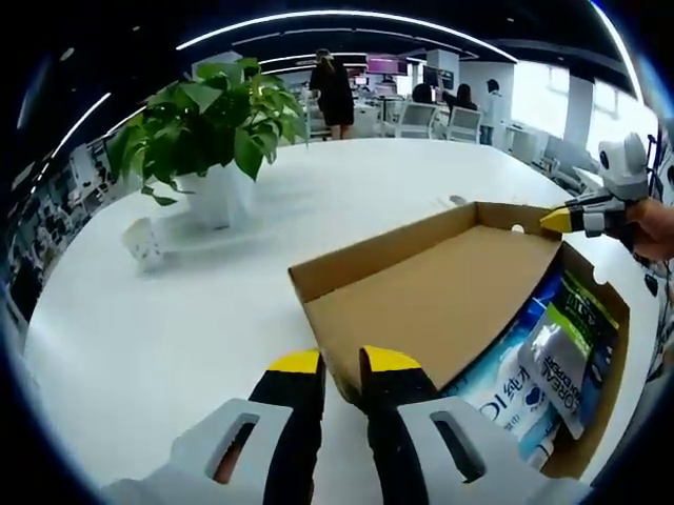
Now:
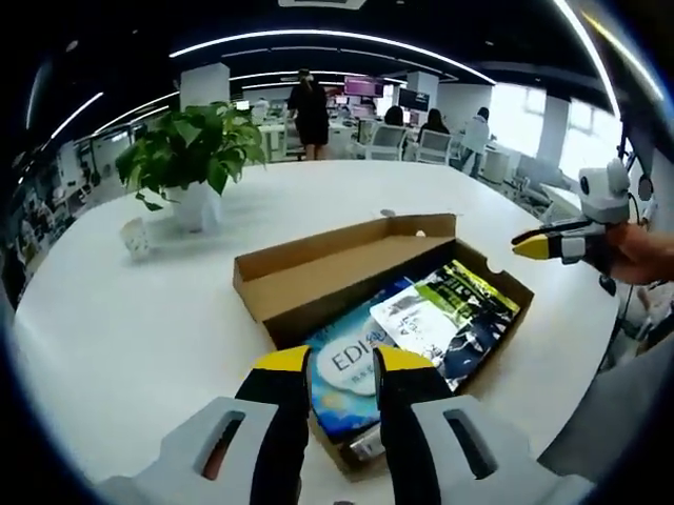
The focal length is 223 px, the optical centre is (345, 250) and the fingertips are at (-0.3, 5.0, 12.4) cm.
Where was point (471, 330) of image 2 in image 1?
[594, 359]
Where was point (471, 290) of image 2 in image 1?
[587, 309]
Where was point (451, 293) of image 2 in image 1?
[576, 315]
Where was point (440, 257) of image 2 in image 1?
[556, 267]
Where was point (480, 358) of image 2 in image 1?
[600, 389]
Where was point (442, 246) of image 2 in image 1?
[557, 254]
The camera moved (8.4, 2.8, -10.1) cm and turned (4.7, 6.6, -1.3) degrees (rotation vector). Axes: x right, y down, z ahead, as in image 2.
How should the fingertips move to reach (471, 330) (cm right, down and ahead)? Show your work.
Same point in image 1: (594, 359)
Lens distortion: too large to triangulate
Depth ≈ 19.7 cm
Right of the camera ≈ 13.3 cm
Down from the camera ≈ 8.5 cm
From the fingertips = (right, down, depth) - fingertips = (13.3, 8.5, 19.7) - (-0.3, 5.0, 12.4) = (13.6, 3.5, 7.3) cm
Between the fingers? no
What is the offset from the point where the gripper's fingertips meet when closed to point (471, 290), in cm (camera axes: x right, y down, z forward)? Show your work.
Same point in image 1: (587, 309)
Lens distortion: too large to triangulate
Depth ≈ 24.2 cm
Right of the camera ≈ 15.6 cm
Down from the camera ≈ 5.0 cm
From the fingertips = (right, down, depth) - fingertips = (15.6, 5.0, 24.2) - (-0.3, 5.0, 12.4) = (15.9, 0.0, 11.8) cm
Between the fingers? no
